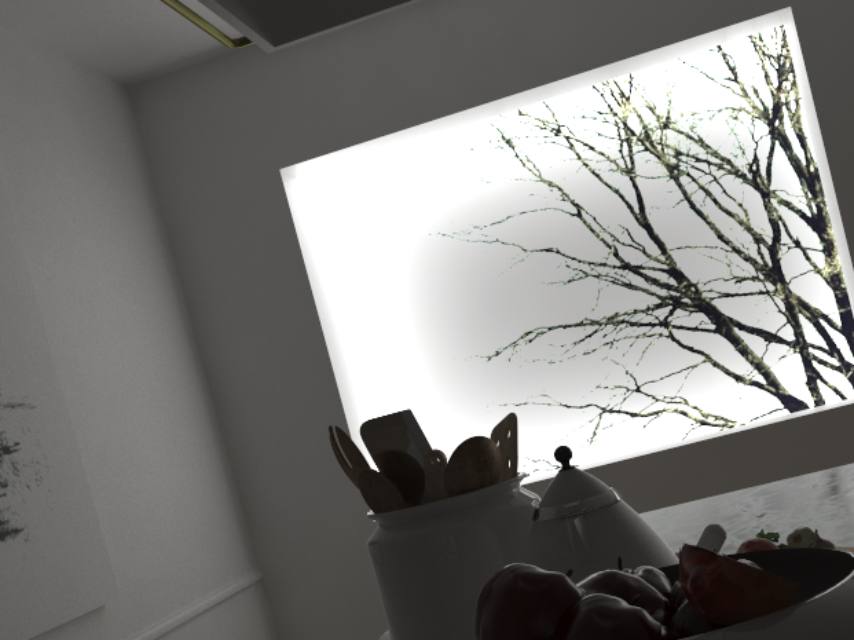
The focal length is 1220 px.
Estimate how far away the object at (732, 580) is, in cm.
60.2
